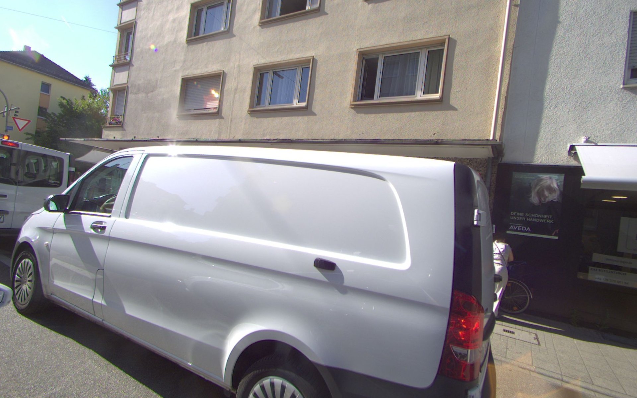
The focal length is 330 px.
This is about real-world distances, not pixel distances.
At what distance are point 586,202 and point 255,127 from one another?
845 centimetres

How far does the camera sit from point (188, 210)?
7.88ft

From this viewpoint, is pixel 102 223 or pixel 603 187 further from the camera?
pixel 603 187

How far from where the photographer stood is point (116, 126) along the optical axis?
47.8 ft

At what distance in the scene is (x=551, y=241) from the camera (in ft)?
20.3

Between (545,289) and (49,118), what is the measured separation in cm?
4582

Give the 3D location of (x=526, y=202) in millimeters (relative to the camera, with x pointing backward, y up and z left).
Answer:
(-6434, 104, -4063)

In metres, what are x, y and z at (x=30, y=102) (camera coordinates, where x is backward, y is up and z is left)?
(-37.05, 11.43, 32.75)

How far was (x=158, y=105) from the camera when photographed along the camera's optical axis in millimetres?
13146

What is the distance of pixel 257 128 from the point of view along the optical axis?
33.8ft

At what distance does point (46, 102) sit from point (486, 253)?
5069 centimetres

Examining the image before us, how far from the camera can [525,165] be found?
6.49 metres

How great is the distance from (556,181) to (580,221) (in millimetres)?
800

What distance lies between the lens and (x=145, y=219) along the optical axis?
263cm

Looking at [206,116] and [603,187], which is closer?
[603,187]

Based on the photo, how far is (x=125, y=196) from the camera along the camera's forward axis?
2.82 meters

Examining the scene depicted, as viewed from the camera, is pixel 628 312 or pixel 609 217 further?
pixel 609 217

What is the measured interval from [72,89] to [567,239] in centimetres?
5108

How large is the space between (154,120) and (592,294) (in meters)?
14.5

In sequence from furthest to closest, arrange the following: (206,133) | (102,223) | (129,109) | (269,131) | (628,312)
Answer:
1. (129,109)
2. (206,133)
3. (269,131)
4. (628,312)
5. (102,223)

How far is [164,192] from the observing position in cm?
260

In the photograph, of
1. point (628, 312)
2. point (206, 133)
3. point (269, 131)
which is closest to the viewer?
point (628, 312)

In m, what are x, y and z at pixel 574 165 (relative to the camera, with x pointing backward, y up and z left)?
(-6.13, 0.77, -4.75)
